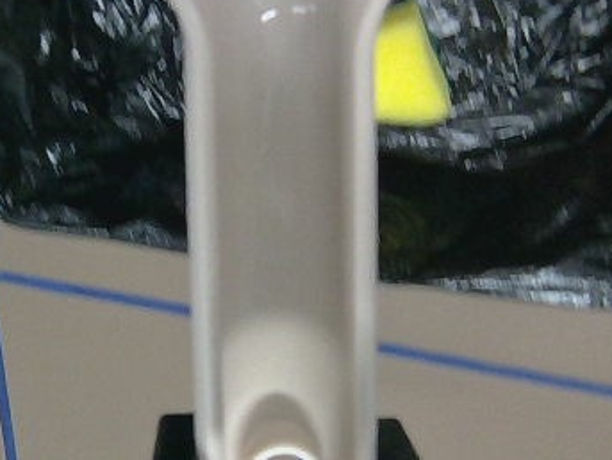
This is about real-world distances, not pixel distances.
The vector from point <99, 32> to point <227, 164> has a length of 29.3 cm.
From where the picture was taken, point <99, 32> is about 41.3 cm away.
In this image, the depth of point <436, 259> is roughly 43.6 cm.
